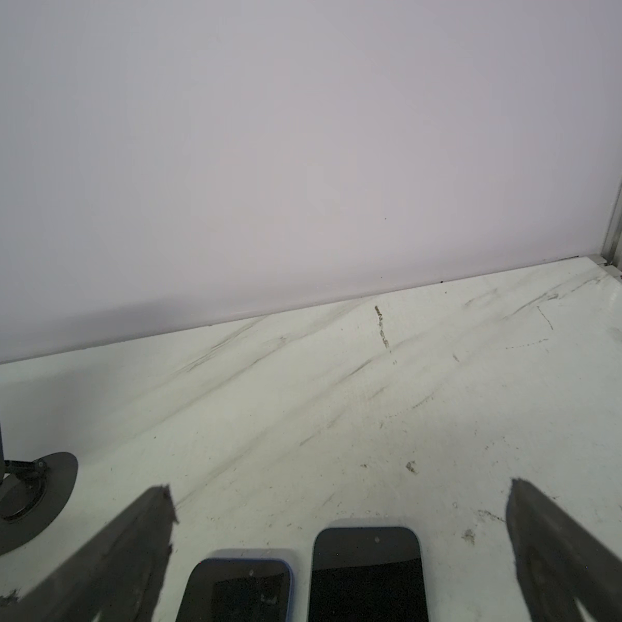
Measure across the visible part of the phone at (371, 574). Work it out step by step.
Actual size ~ 6.8 cm
Opposite edges: (311, 574), (422, 574)
Size in pixels = 422 - 311 = 111 px
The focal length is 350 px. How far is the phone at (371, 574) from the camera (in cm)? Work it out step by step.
Distance = focal length * actual size / size in pixels = 350 * 6.8 / 111 = 21.4 cm
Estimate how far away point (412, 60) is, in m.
0.35
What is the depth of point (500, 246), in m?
0.47
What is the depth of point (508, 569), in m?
0.21
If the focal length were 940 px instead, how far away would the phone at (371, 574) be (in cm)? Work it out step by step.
Distance = focal length * actual size / size in pixels = 940 * 6.8 / 111 = 57.6 cm
